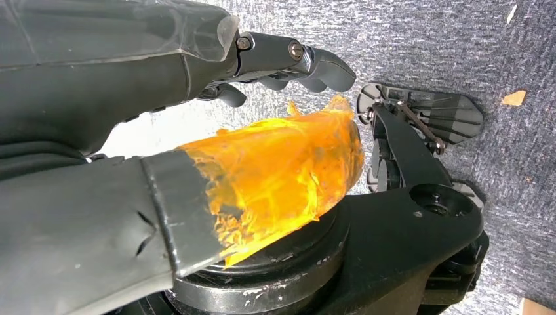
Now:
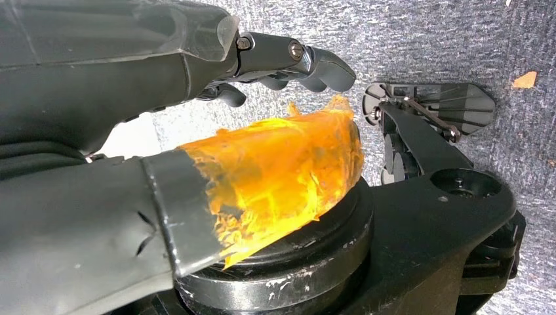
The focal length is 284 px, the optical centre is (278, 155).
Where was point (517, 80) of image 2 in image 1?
[507, 97]
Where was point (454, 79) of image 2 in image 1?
[448, 89]
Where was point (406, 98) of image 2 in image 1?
[399, 102]
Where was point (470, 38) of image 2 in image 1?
[468, 50]
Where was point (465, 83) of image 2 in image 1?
[458, 94]
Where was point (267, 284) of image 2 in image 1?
[244, 293]
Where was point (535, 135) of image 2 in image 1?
[516, 151]
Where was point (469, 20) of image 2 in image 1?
[469, 32]
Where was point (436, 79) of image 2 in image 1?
[431, 86]
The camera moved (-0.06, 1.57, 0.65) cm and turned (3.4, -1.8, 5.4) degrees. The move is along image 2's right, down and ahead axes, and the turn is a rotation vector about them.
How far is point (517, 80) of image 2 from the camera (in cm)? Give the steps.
Same point in image 1: (507, 97)
Lens distortion: small
Without the rotation = (507, 97) rotated by (-3.4, 1.8, -5.4) degrees = (513, 91)
Parallax in y = 91 - 80 = 11 px
Pixels from centre = 91 - 155 = -64 px
Depth = (focal length · move down - pixels from centre · move ahead) / parallax = (284 · 1.57 - (-64) · 0.65) / 11 = (445.88 - (-41.6)) / 11 = 487.48 / 11 = 44.3 cm
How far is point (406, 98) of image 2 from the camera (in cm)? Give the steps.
Same point in image 1: (399, 102)
Lens distortion: small
Without the rotation = (399, 102) rotated by (-3.4, 1.8, -5.4) degrees = (404, 107)
Parallax in y = 107 - 98 = 9 px, too small to triangulate
Depth by eye ≈ 51.8 cm
